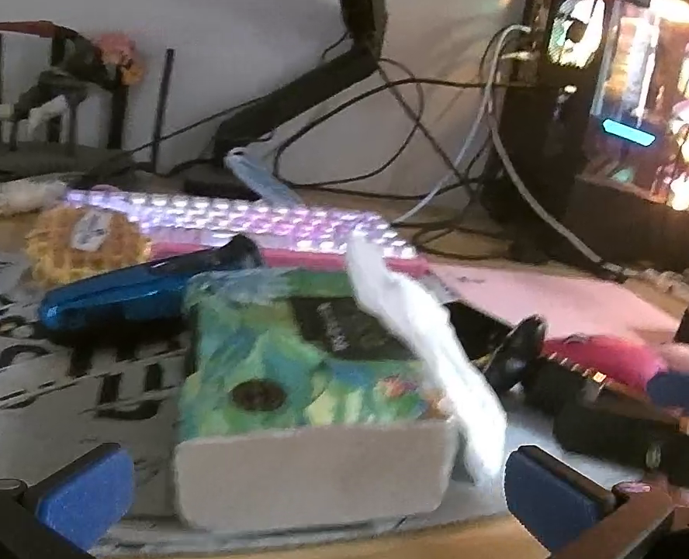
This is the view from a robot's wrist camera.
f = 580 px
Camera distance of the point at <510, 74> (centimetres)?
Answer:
81 centimetres
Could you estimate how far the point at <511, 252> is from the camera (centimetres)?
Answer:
69 centimetres
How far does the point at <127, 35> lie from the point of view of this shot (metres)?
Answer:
0.64 metres
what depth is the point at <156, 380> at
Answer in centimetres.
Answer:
29 centimetres
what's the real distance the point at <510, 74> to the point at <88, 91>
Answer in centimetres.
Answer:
59 centimetres
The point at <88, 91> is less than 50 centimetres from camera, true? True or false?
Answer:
false
